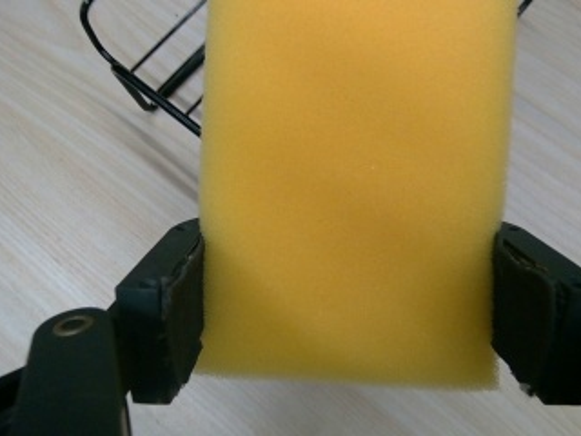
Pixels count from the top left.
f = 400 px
The depth of the yellow-orange sponge at (356, 182) is 88 millimeters.
The depth of the spot at (378, 171) is 87 millimeters.
The depth of the spot at (235, 291) is 92 millimeters.
The depth of the spot at (384, 64) is 86 millimeters.
